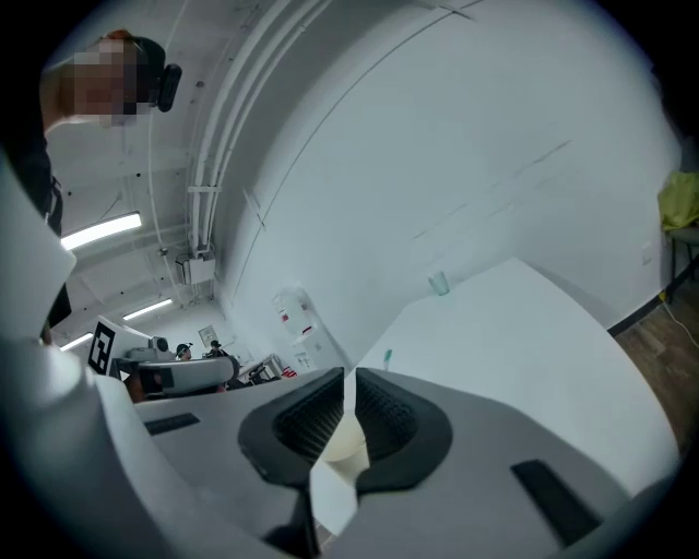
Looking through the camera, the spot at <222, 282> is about 314 cm away.
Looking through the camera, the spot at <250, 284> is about 219 cm away.
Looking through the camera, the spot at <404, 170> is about 75 cm away.
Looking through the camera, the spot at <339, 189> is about 99 cm away.
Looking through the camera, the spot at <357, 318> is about 122 cm away.
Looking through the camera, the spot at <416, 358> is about 40 cm away.
